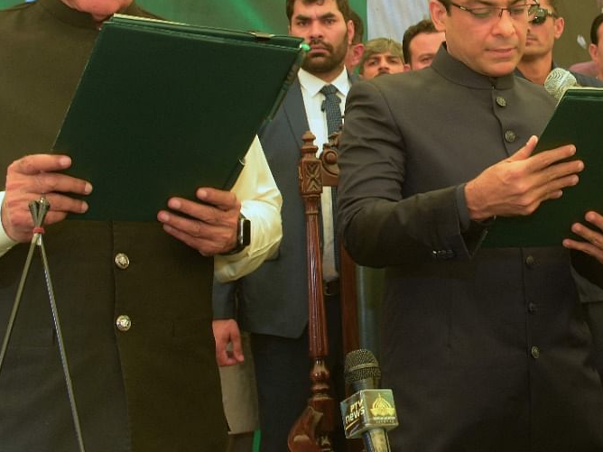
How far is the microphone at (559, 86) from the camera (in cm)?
216.6
